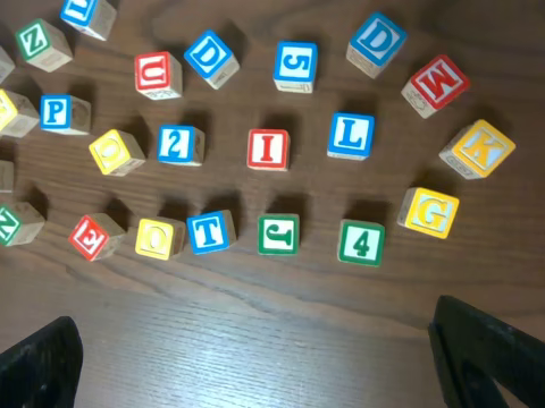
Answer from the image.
Q: If this photo were flipped vertically, which side of the blue-bordered cube near [296, 56] would the block near [437, 84] appear on, left or right? Format: JSON
A: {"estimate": "right"}
Q: After turning the printed photo 180 degrees, which side of the block near [437, 84] is the blue-bordered cube near [296, 56] on, right or left? Format: JSON
A: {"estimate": "right"}
